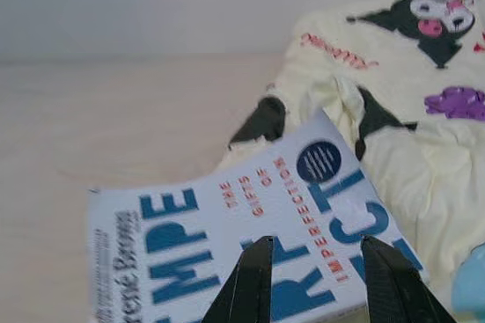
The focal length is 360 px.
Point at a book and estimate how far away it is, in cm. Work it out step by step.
Location: (167, 243)
Edges: (90, 301), (375, 194)
Apparent span = √((375 − 90)² + (301 − 194)²) = 304 px
Actual span ≈ 19.3 cm
Depth = focal length × actual span ÷ apparent span = 360 × 19.3 ÷ 304 = 22.9 cm
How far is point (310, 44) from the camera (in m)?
0.613
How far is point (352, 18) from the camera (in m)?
0.653
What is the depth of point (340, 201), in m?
0.251
